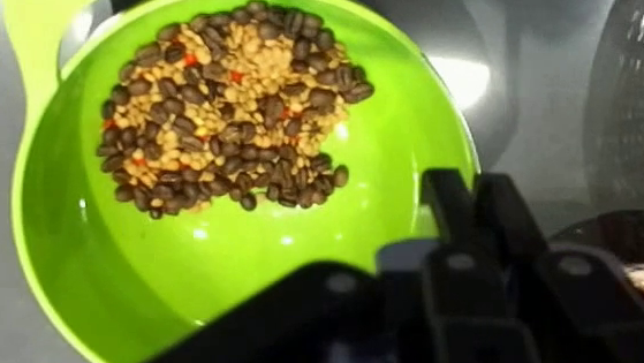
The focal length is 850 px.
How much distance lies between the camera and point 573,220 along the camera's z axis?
46.3cm

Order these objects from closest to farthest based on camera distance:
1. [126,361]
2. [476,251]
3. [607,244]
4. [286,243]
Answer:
[476,251] → [126,361] → [286,243] → [607,244]

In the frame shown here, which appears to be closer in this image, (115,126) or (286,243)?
(115,126)

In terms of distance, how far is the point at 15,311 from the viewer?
1.478ft

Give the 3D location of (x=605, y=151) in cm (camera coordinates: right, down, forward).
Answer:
(15.0, -1.6, 44.6)

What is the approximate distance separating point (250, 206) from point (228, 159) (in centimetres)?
3.3

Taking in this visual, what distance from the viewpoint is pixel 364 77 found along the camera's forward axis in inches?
15.34

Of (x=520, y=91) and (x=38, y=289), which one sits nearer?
(x=38, y=289)

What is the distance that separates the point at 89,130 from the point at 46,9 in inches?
3.47

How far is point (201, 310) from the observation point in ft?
1.398

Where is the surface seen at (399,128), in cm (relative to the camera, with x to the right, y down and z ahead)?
(3.6, -2.5, 39.6)

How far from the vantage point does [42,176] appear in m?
0.338

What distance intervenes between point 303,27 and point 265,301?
0.884ft

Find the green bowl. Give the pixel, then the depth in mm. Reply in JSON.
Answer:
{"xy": [275, 247], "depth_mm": 435}

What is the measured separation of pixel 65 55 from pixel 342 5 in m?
0.132

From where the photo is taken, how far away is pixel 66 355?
466 millimetres

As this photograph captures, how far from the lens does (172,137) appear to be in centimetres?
39.4

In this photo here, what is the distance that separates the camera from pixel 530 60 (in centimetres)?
42.0
